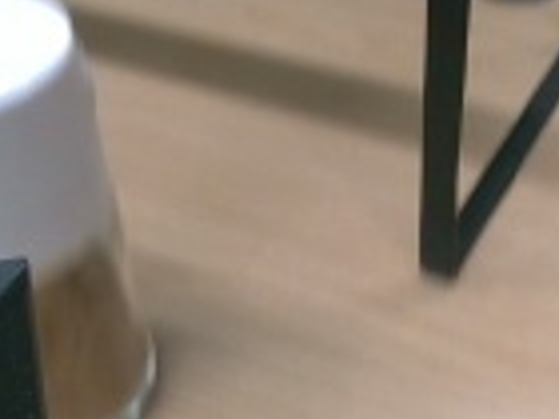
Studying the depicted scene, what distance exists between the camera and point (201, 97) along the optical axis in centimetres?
35.0

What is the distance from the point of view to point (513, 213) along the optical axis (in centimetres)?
28.6

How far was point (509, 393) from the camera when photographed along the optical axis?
0.23m

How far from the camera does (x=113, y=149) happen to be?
327 mm

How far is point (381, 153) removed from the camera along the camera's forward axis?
316 millimetres

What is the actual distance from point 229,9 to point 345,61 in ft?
0.23

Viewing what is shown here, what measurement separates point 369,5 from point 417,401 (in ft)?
0.74

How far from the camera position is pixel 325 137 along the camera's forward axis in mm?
325

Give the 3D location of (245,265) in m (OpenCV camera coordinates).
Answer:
(-0.010, 0.018, 0.275)

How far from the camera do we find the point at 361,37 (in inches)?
15.00

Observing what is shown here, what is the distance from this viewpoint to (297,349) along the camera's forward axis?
248 mm

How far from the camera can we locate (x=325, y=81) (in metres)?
0.35

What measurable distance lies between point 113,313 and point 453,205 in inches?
4.02

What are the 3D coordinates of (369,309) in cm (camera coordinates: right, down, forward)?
(2.7, 3.0, 25.8)

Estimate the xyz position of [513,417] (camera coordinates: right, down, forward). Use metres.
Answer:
(0.062, 0.055, 0.225)

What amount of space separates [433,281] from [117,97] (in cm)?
15.8

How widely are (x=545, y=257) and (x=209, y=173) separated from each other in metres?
0.12

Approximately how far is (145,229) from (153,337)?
1.91 inches
